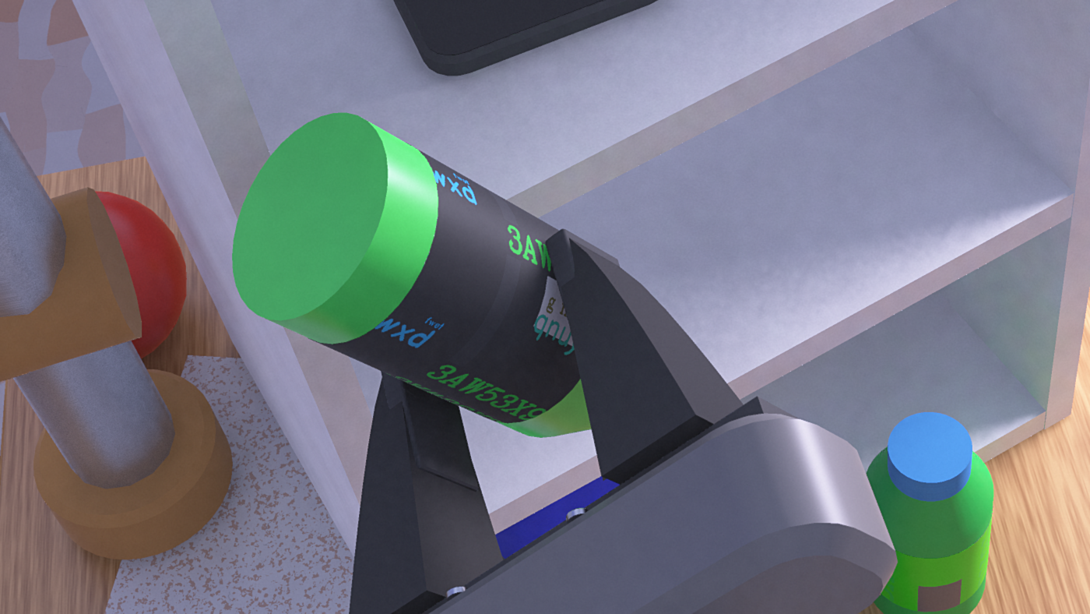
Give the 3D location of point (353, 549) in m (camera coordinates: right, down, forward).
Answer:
(-0.078, 0.099, 0.777)

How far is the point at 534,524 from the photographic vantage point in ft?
2.380

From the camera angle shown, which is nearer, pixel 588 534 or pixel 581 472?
pixel 588 534

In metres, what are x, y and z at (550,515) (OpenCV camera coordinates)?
(0.002, 0.078, 0.719)

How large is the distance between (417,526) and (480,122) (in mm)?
159

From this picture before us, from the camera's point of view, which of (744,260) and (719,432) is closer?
(719,432)

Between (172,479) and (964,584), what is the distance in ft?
1.068

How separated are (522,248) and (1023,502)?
421 millimetres

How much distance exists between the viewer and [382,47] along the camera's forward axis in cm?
56.4

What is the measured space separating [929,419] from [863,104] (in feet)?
0.392

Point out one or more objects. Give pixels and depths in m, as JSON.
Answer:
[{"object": "bottle", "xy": [933, 516], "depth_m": 0.693}]

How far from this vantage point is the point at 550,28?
549mm

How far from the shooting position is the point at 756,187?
69.5 cm

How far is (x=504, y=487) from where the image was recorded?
24.96 inches

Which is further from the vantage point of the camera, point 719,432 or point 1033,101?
point 1033,101

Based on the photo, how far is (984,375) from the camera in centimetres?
79.9

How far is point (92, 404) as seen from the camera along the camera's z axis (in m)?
0.755

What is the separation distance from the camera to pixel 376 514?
0.429 m
